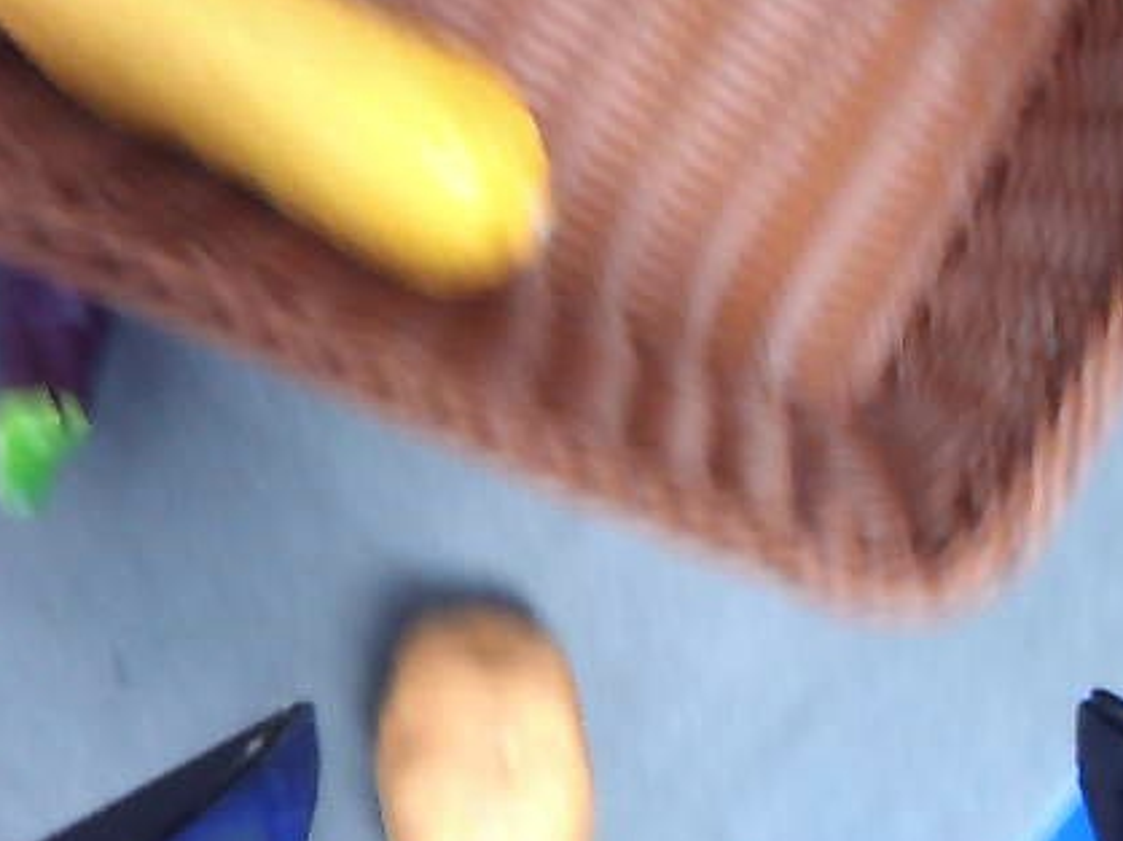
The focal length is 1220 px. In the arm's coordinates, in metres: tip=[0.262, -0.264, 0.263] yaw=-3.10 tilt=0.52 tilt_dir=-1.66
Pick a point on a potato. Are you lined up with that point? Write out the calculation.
Potato: at (482, 777)
Going straight down, the gripper lands at: (643, 704)
Offset right in the image ≈ -0.042 m
Offset up in the image ≈ -0.017 m
Image right, in the arm's axes = (cos(yaw), sin(yaw)) = (cos(-3.10), sin(-3.10)) = (-0.999, -0.042)
Image up, in the arm's axes = (-sin(yaw), cos(yaw)) = (0.042, -0.999)
Move = offset right × image right + offset up × image up = -0.042 × (-0.999, -0.042) + (-0.017) × (0.042, -0.999) = (0.041, 0.019) m
New position = tip + move = (0.262, -0.264) + (0.041, 0.019) = (0.303, -0.245) m
Length of the move = √(0.041² + 0.019²) = 0.045 m
Lined up (within 0.02 m)? 0.045 ≥ 0.02, so no
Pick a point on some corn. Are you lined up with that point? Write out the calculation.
Corn: at (227, 65)
Going straight down, the gripper lands at: (643, 704)
Offset right in the image ≈ -0.094 m
Offset up in the image ≈ 0.141 m
Image right, in the arm's axes = (cos(yaw), sin(yaw)) = (cos(-3.10), sin(-3.10)) = (-0.999, -0.042)
Image up, in the arm's axes = (-sin(yaw), cos(yaw)) = (0.042, -0.999)
Move = offset right × image right + offset up × image up = -0.094 × (-0.999, -0.042) + 0.141 × (0.042, -0.999) = (0.100, -0.137) m
New position = tip + move = (0.262, -0.264) + (0.100, -0.137) = (0.362, -0.401) m
Length of the move = √(0.100² + (-0.137)²) = 0.170 m
Lined up (within 0.02 m)? 0.170 ≥ 0.02, so no
